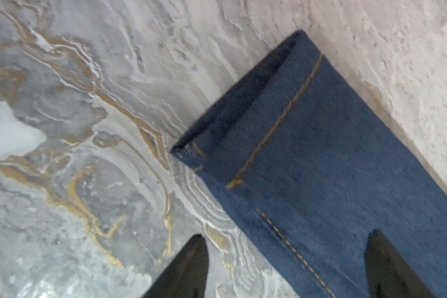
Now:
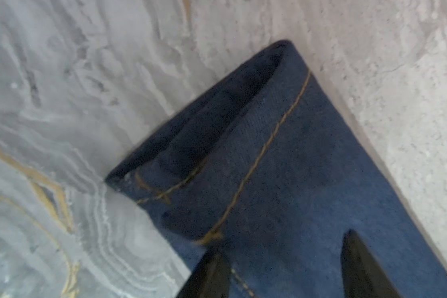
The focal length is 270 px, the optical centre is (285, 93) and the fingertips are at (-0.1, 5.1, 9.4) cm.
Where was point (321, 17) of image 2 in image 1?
out of view
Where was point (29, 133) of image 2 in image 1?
[137, 92]
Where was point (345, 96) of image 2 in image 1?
[376, 61]
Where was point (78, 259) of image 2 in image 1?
[171, 190]
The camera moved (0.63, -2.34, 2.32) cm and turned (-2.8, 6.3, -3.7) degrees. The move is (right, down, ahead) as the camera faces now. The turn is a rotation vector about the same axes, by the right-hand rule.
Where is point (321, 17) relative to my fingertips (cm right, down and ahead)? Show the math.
Same point in image 1: out of view, so can't triangulate
Depth by eye ≈ 12.9 cm
Right of the camera ≈ 1.7 cm
Down from the camera ≈ -3.4 cm
Offset = (right, down, depth) − fingertips = (1.7, -3.4, 12.9) − (-0.1, 5.1, 9.4) = (1.8, -8.5, 3.5) cm
Is that point where the fingertips would close? no
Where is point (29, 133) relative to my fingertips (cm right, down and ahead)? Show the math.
Same point in image 1: (137, 92)
Lens distortion: small
With the camera's turn undone = (137, 92) rotated by (2.8, -6.3, 3.7) degrees = (96, 67)
Disparity in x = 96 − 29 = 67 px
Pixels from centre = 96 − 285 = -189 px
Depth = (focal length × move right − pixels from centre × move ahead) / disparity = (270 × 0.63 − (-189) × 2.32) / 67 = (170.1 − (-438.48)) / 67 = 608.58 / 67 = 9.1 cm
Right of the camera = (x − centre x) × depth / focal length = (29 − 285) × 9.1 / 270 = -8.6 cm
Down from the camera = (y − centre y) × depth / focal length = (133 − 93) × 9.1 / 270 = 1.3 cm
Offset = (right, down, depth) − fingertips = (-8.6, 1.3, 9.1) − (-0.1, 5.1, 9.4) = (-8.5, -3.8, -0.3) cm
Is that point where the fingertips would close? no
